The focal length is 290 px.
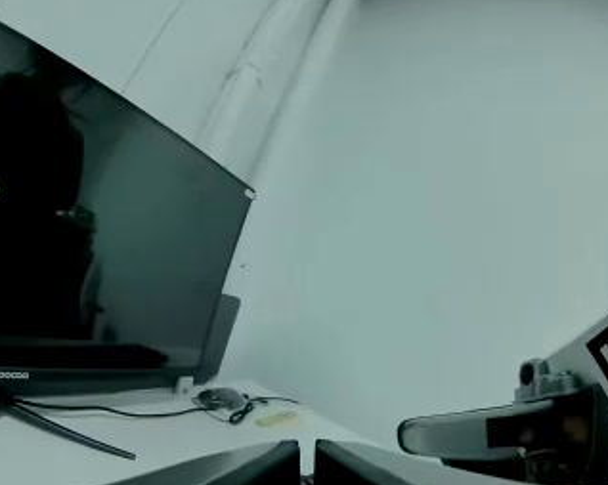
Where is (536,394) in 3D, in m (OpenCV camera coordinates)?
(0.194, 0.117, 0.179)

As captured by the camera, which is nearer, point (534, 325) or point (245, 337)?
point (534, 325)

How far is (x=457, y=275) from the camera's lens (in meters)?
0.74

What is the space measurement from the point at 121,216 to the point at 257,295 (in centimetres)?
66.1

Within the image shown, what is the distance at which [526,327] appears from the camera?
2.040 feet

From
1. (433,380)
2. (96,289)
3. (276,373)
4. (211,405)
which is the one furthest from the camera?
(276,373)

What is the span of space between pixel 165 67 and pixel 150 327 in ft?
1.86

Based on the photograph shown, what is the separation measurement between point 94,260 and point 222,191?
23.3cm

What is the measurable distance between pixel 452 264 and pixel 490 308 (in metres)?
0.16

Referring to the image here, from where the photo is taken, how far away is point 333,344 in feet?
2.67

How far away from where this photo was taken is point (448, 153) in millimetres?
869

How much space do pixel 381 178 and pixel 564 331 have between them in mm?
698

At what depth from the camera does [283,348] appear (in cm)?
87.4

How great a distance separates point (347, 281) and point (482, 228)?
0.43 m

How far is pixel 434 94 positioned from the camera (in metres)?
0.96

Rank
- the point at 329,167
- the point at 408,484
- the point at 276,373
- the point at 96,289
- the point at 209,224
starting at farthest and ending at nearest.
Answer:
the point at 329,167 > the point at 276,373 > the point at 209,224 > the point at 96,289 > the point at 408,484

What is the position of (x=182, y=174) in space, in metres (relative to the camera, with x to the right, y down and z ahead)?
(-0.179, -0.105, 0.416)

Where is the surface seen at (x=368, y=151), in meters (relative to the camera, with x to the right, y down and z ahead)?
(0.218, -0.317, 0.991)

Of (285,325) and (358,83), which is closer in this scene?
(285,325)

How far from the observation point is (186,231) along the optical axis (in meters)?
0.44

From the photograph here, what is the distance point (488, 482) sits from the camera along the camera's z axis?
55mm

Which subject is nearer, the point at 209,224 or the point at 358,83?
the point at 209,224

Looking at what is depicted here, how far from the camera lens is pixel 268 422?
58.1 cm
